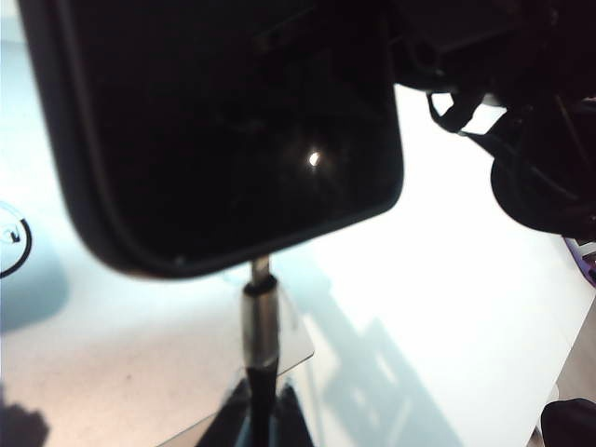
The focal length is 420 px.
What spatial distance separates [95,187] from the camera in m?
0.049

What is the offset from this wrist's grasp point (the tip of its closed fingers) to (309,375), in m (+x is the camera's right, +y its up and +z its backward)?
(0.012, -0.067, -0.200)

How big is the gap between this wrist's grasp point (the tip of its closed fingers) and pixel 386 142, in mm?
64

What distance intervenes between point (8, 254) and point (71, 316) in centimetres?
3.8

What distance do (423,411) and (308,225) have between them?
13.27 inches

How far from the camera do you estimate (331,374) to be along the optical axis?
1.011 ft

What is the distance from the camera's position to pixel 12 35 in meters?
0.259

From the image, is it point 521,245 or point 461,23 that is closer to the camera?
point 461,23

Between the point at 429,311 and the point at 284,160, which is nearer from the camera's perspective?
the point at 284,160

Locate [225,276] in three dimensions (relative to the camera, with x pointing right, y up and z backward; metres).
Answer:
(-0.050, -0.032, -0.262)

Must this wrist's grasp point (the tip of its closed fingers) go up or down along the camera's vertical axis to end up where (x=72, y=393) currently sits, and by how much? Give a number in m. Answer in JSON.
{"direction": "down", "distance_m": 0.034}

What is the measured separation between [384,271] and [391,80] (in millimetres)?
327

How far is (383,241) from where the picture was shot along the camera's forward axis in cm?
43.8

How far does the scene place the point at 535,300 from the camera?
0.651 metres

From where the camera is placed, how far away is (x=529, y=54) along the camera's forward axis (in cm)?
15.7

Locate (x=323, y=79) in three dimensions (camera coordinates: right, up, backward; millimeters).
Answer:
(3, 28, -83)

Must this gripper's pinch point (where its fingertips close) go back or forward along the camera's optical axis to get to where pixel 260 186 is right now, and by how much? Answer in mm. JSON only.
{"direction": "back", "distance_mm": 27}

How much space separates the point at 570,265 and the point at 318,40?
0.956 metres

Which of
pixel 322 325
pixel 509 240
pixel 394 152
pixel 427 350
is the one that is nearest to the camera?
pixel 394 152

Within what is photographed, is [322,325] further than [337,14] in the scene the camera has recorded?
Yes

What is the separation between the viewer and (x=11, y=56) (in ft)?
0.755

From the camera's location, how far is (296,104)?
0.252ft

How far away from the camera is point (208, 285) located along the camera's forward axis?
0.251m

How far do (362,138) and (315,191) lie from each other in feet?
0.069

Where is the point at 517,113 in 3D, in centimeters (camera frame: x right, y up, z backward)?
(9.3, 4.9, -18.8)

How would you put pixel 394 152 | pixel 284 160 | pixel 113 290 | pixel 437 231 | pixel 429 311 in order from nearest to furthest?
pixel 284 160 → pixel 394 152 → pixel 113 290 → pixel 429 311 → pixel 437 231

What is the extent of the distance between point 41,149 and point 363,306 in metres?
0.263
